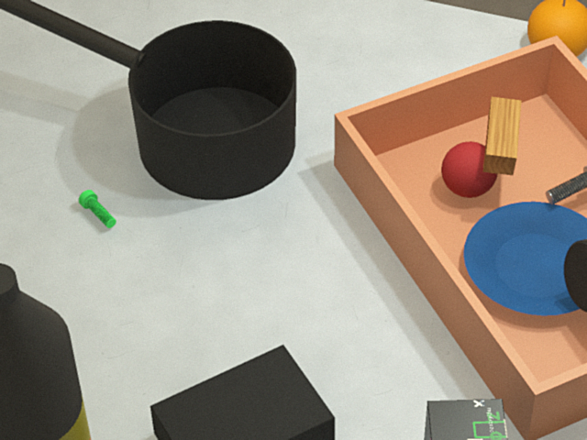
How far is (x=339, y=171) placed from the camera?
1591mm

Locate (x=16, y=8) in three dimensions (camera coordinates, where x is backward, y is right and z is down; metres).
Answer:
(-1.598, -0.285, -0.218)

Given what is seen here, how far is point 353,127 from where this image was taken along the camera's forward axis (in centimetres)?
153.2

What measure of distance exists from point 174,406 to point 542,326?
359 millimetres

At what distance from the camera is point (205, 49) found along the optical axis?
1.635 metres

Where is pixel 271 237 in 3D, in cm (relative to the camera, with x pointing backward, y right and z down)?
(-153.8, -2.1, 1.8)

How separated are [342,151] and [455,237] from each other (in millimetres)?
144

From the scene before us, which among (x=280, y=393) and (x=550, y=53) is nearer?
(x=280, y=393)

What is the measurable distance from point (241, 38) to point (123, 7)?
0.214 m

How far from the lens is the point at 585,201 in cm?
156.0

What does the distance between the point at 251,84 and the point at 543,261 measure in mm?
377

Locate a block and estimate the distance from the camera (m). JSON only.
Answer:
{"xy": [502, 136], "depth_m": 1.512}

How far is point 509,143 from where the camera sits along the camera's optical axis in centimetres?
150.6

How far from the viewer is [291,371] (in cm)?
137.4

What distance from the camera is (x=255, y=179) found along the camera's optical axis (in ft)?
5.133

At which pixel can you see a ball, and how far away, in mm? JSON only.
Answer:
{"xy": [467, 170], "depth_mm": 1525}

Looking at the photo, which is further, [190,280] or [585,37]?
[585,37]

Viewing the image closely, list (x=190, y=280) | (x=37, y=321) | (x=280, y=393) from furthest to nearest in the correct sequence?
(x=190, y=280) > (x=280, y=393) > (x=37, y=321)

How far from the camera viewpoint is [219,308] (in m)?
1.480
